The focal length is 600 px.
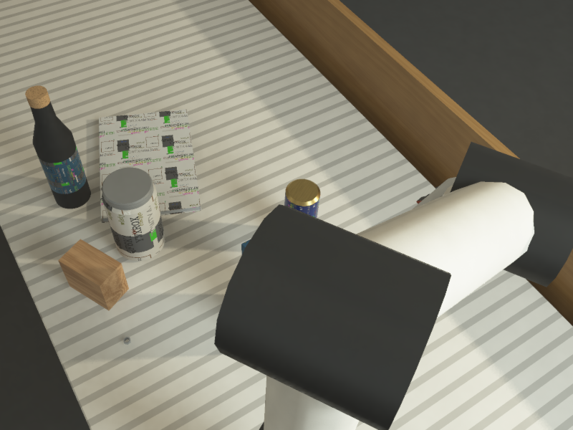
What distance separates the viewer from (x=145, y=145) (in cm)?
111.0

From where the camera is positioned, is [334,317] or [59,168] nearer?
[334,317]

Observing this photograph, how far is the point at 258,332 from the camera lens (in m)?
0.301

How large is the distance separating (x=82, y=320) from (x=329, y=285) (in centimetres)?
70.2

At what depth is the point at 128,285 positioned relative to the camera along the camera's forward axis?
94.4cm

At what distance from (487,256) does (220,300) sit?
0.594 metres

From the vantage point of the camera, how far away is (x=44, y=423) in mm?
1624

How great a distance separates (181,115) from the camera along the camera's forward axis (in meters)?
1.163

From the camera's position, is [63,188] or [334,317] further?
[63,188]

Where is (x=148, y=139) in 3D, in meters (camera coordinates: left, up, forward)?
(0.255, 0.140, 1.120)

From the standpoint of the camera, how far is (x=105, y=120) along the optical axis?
1.144 metres

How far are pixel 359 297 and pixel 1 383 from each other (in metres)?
1.678

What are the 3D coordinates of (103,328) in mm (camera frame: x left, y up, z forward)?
(272, -168, 897)

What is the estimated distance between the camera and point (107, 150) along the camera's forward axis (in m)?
1.098

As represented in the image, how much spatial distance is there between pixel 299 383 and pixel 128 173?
64.8cm

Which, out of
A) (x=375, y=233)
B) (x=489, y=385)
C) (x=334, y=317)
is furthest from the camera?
(x=489, y=385)

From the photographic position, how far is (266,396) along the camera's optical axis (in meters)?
0.427

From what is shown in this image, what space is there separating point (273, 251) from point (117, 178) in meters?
0.633

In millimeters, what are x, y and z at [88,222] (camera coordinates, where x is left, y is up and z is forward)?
(332, -13, 1013)

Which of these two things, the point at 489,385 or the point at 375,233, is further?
the point at 489,385

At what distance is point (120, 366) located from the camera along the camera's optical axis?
2.830ft

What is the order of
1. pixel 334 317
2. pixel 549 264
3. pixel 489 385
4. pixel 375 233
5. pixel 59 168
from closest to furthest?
pixel 334 317 < pixel 375 233 < pixel 549 264 < pixel 489 385 < pixel 59 168

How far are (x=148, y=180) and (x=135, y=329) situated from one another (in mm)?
222
